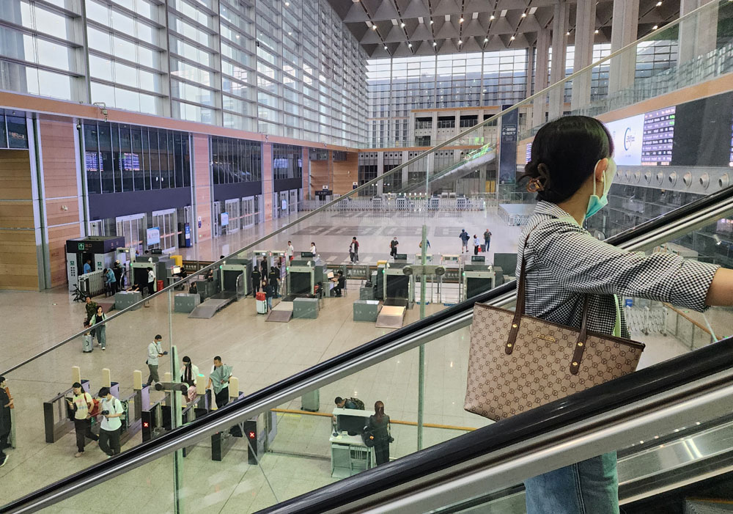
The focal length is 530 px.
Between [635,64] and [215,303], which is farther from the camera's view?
[215,303]

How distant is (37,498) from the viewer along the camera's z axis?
2.57m

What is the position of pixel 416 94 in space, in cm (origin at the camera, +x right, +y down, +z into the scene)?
(549, -1779, 5775)

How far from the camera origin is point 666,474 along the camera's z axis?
4.92ft

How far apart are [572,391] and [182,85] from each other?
82.3 ft

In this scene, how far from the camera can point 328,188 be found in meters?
47.8

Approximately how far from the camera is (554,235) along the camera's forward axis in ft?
3.77

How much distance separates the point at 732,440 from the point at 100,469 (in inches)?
101

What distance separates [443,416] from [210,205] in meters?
25.8

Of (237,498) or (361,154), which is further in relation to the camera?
(361,154)

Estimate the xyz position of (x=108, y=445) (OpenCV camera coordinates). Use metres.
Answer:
(-3.20, 2.34, 6.56)

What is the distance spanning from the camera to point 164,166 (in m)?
22.7

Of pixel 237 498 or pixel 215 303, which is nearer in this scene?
pixel 237 498

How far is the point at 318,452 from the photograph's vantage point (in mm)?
2838

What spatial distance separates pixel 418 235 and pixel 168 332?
68.5 inches

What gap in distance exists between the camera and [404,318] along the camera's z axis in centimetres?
274

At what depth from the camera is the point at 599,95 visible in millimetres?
2795

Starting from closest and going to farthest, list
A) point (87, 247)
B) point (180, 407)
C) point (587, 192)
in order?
point (587, 192), point (180, 407), point (87, 247)

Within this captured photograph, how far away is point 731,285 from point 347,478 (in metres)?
0.80

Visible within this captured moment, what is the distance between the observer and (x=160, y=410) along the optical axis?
555cm

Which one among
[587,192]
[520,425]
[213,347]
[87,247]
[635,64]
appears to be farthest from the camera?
[87,247]

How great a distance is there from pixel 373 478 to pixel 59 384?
30.5 feet

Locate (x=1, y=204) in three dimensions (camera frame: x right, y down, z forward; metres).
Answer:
(-11.05, -1.60, 15.97)
